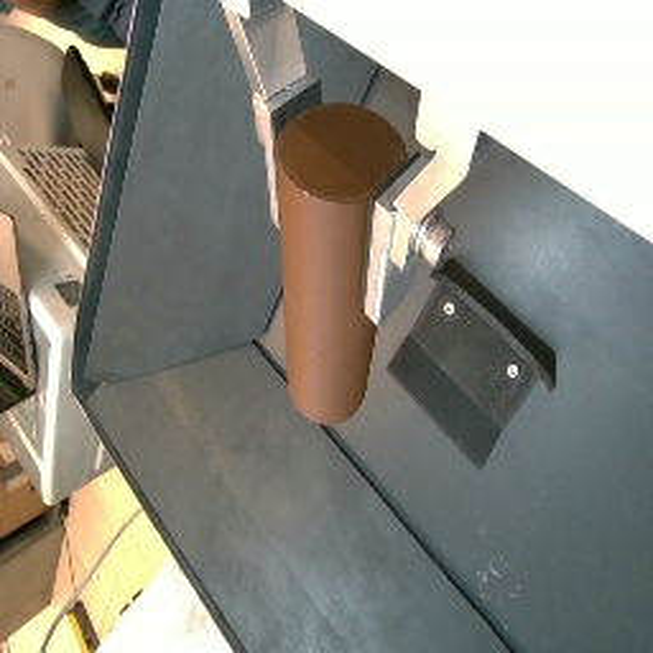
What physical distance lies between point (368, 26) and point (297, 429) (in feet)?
1.494

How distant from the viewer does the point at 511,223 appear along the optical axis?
37.6cm

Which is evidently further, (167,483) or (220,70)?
(167,483)

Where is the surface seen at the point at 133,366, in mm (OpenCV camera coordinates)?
(-249, 40, 533)

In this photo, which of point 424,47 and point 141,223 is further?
point 141,223

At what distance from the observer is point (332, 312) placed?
13.9cm

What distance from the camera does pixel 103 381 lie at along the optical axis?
21.06 inches

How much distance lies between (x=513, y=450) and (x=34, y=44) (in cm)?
142.4

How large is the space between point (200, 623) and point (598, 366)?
0.466 metres

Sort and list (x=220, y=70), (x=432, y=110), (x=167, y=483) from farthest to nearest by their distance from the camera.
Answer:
1. (x=167, y=483)
2. (x=220, y=70)
3. (x=432, y=110)

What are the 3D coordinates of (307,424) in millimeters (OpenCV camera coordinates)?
(-15, 95, 515)

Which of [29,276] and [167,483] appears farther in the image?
[29,276]

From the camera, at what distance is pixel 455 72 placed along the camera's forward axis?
7.4 centimetres

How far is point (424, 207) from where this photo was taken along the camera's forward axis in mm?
101

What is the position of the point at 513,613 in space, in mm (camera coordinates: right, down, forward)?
(215, 238, 435)

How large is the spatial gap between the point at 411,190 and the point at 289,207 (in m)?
0.036

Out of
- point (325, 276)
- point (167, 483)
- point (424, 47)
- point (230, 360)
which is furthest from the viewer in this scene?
point (230, 360)

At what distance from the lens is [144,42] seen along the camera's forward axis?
39.2cm

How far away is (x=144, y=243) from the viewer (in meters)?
0.459

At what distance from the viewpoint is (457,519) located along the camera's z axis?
450 millimetres

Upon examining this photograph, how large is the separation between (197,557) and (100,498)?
2.097m

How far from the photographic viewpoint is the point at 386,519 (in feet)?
1.568

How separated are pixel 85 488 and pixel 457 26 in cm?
268.7
